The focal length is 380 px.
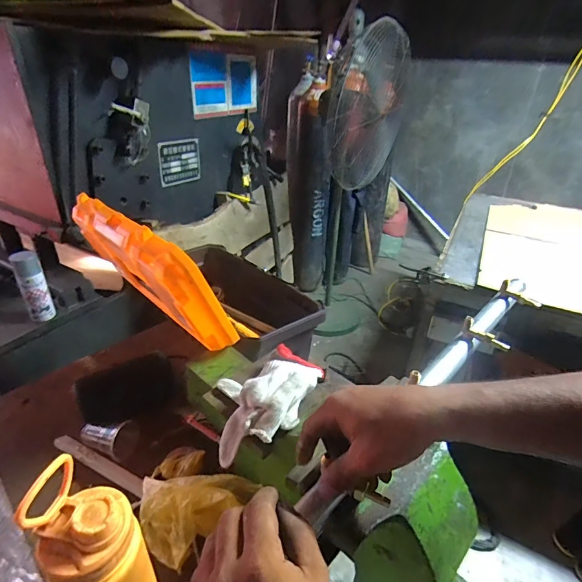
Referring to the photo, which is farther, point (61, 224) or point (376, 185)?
point (376, 185)

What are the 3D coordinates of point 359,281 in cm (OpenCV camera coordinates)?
(48.6, -6.6, 269.3)

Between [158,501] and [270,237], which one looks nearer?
[158,501]

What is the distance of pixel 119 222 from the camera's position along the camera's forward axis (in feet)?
2.031

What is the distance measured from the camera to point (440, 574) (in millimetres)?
362

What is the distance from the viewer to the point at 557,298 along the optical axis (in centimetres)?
170.6

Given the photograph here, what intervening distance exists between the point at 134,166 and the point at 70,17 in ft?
1.231

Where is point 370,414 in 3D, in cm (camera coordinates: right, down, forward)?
(6.4, 10.0, 31.0)

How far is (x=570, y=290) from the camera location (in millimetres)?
1696

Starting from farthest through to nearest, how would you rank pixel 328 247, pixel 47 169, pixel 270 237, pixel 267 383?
pixel 328 247
pixel 270 237
pixel 47 169
pixel 267 383

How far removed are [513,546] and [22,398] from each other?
1473 millimetres

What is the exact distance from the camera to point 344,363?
6.488 ft

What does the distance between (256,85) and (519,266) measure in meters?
1.360

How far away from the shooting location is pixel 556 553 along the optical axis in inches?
48.05

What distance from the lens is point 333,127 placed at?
155.6 centimetres

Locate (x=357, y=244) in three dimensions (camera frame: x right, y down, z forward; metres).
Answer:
(0.475, -0.333, 2.707)

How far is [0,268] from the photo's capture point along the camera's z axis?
1.298 m

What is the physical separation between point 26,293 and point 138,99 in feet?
2.017

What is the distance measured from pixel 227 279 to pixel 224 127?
0.786m

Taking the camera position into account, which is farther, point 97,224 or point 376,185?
point 376,185

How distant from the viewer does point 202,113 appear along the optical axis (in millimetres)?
1361

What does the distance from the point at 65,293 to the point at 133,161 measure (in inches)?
17.74

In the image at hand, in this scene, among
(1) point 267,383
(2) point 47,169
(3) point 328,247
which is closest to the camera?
(1) point 267,383
